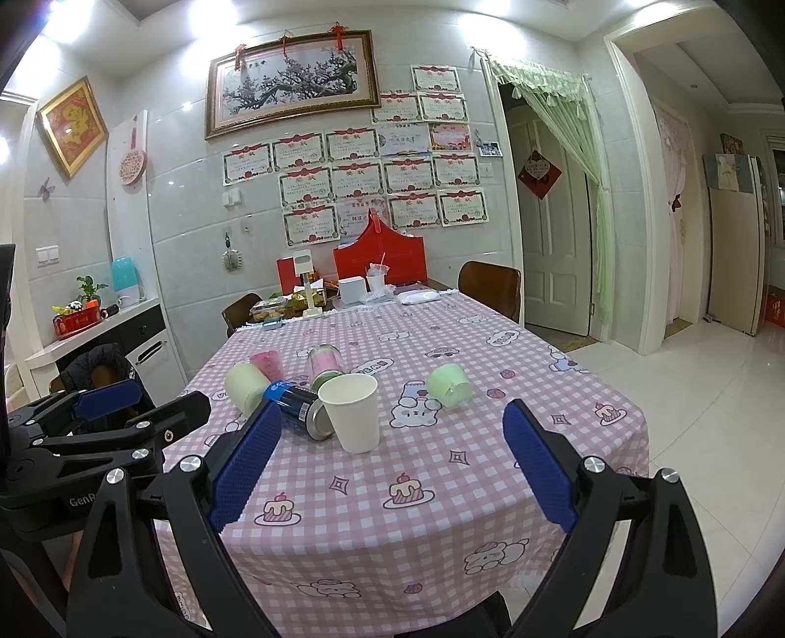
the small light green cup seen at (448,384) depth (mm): 412
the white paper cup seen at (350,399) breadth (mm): 60
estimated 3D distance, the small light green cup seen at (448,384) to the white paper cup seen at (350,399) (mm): 141
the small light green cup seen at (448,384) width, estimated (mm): 56
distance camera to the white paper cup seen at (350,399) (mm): 354
